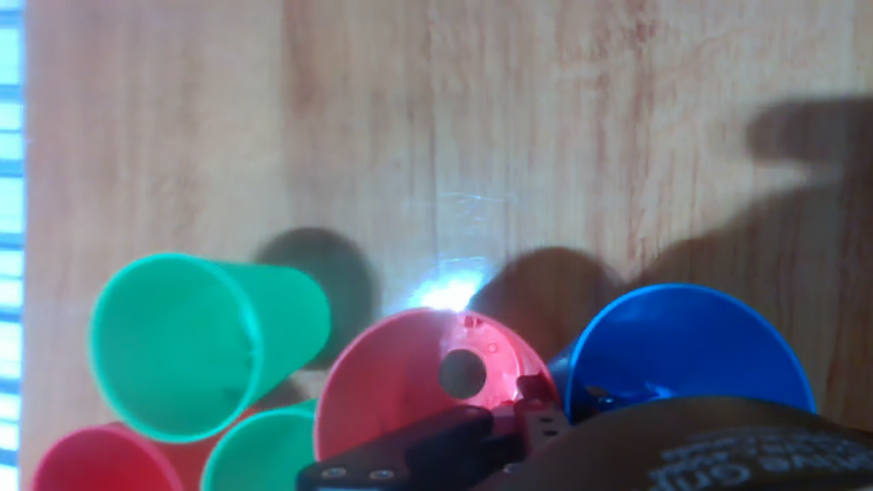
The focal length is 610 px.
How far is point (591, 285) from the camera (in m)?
0.300
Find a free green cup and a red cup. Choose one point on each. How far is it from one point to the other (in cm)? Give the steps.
Free green cup: at (208, 326), depth ≈ 31.9 cm
Red cup: at (104, 458), depth ≈ 29.6 cm
Offset across the image ≈ 7.3 cm
Depth offset = 31.9 − 29.6 = 2.3 cm
Distance = √(offset across the image² + depth offset²) = √(7.3² + 2.3²) = 7.7 cm
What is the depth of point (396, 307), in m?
0.324
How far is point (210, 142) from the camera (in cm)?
34.2
